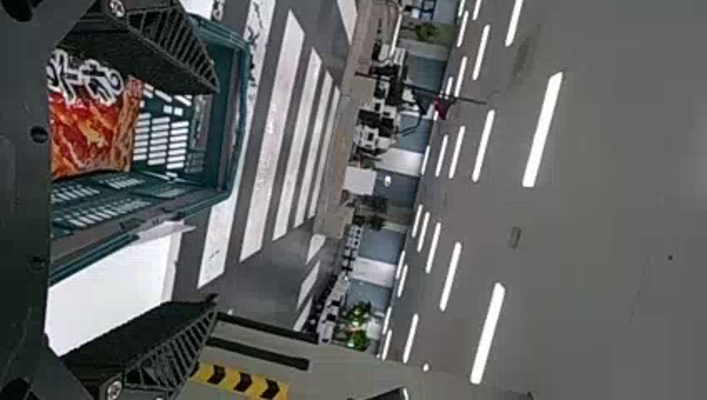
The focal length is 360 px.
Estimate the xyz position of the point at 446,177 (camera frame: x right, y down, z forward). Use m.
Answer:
(2.388, -0.539, 9.366)

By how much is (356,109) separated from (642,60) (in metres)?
5.36

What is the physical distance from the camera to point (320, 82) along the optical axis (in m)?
4.77

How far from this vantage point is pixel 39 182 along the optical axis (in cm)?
12.7

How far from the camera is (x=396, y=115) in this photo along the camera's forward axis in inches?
401.99

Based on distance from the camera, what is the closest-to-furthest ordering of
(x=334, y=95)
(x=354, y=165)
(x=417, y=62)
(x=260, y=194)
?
(x=260, y=194) → (x=334, y=95) → (x=354, y=165) → (x=417, y=62)

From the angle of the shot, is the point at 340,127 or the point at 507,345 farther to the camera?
the point at 340,127

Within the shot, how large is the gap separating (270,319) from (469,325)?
2.70m

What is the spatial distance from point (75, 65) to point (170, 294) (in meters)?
2.18

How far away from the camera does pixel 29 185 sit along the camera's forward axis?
0.414ft

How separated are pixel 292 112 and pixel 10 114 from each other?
3.81m

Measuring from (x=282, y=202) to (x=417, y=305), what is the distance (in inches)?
228.18

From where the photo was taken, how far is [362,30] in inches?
247.73

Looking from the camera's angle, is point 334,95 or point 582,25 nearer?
point 582,25

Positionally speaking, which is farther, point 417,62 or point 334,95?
point 417,62

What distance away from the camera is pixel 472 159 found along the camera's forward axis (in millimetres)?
7017

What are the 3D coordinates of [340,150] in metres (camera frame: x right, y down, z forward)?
(-0.255, -0.954, 7.273)

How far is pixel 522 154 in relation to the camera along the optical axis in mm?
4475

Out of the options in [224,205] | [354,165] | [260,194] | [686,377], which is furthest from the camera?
[354,165]

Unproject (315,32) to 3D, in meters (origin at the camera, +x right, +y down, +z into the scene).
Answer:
(-0.418, -1.842, 3.996)

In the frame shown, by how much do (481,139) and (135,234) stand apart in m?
6.91

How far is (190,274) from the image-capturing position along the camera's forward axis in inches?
94.59

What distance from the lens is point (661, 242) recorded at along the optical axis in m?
2.02
